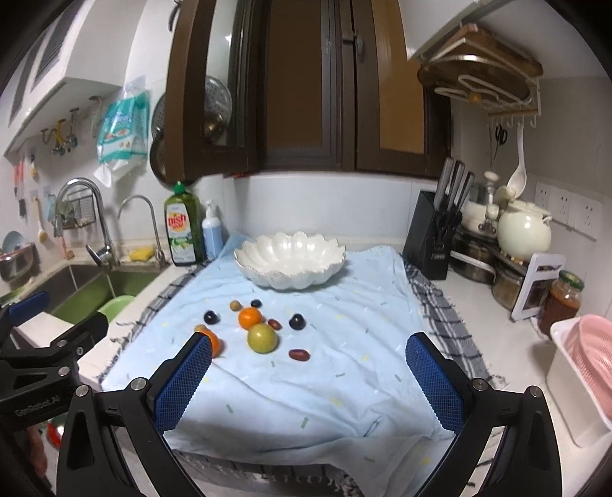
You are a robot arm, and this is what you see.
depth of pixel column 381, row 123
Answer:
About 66.2 centimetres.
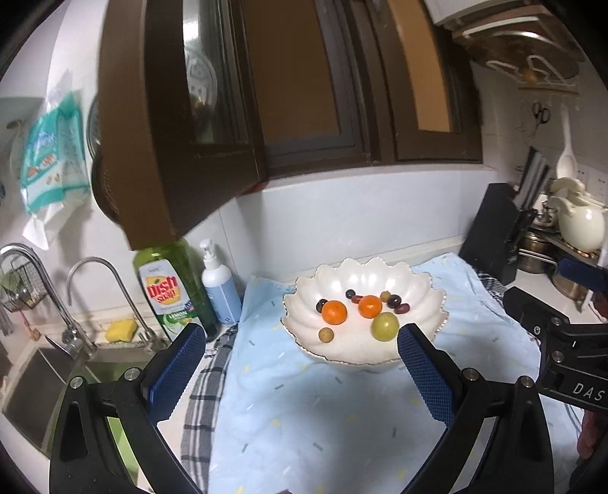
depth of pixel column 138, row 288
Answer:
About 46.8 centimetres.
